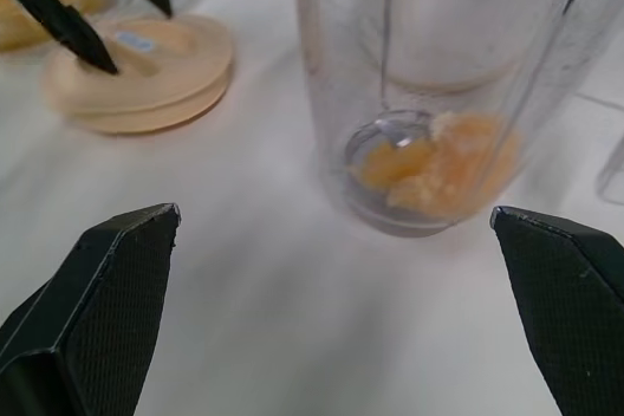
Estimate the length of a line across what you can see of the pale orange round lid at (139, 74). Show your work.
Real size ≈ 12.8 cm
Edges: (42, 82), (231, 68)
Size in the image = √((231 - 42)² + (82 - 68)²) = 190 px
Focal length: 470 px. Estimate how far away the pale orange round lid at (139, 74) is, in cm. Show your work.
Depth = focal length · real size / size in the image = 470 · 12.8 / 190 = 31.7 cm
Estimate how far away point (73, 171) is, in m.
0.288
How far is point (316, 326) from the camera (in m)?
0.216
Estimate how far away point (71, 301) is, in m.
0.061
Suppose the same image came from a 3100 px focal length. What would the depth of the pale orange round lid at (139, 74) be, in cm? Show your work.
Depth = focal length · real size / size in the image = 3100 · 12.8 / 190 = 208.8 cm
